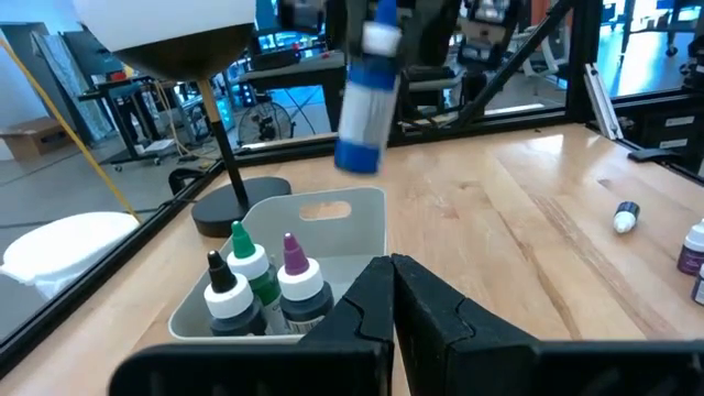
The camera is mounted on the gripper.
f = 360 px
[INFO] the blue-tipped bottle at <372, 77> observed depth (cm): 22.0
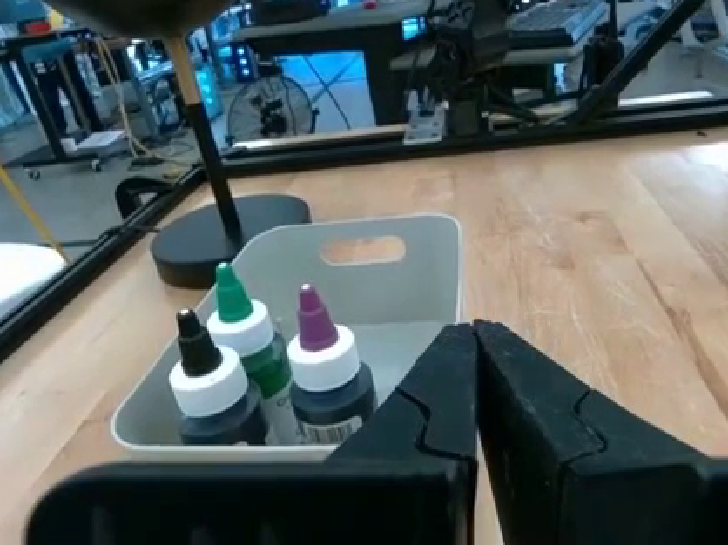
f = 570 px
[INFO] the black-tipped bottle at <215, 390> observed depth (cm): 21.5
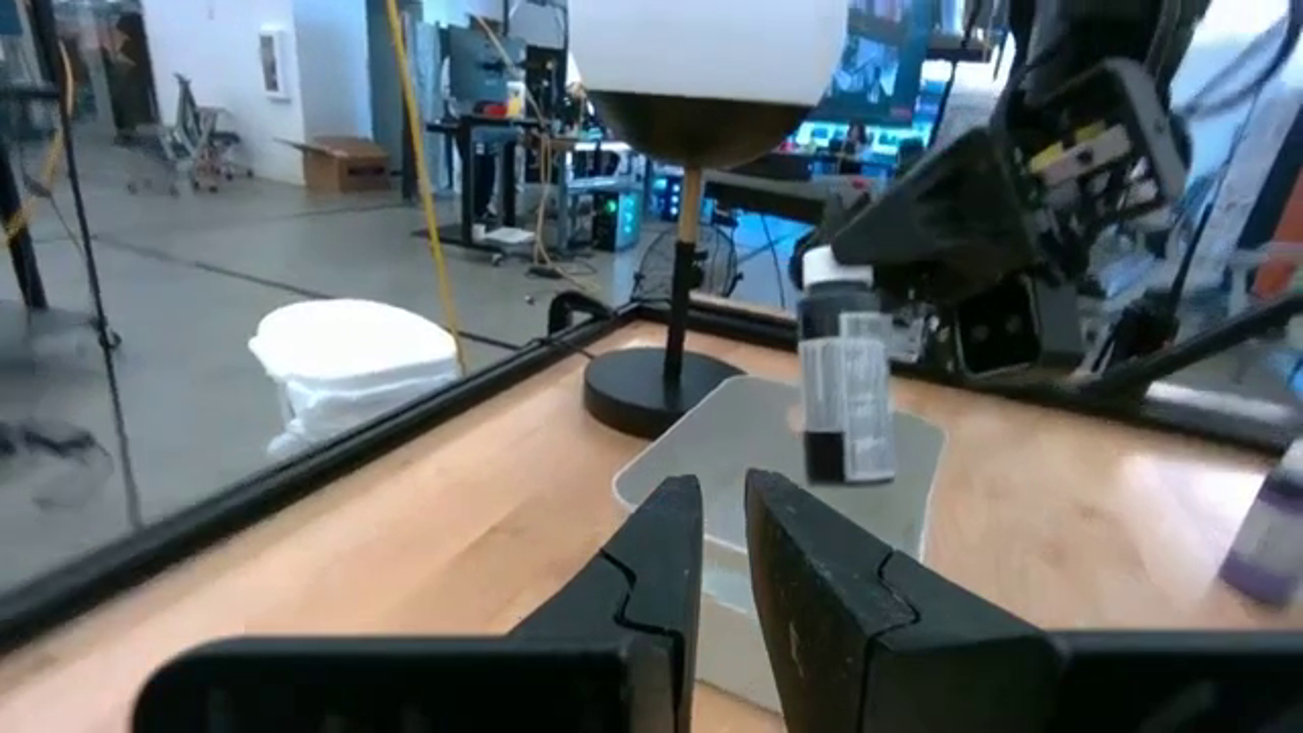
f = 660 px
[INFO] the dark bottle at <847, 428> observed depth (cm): 25.0
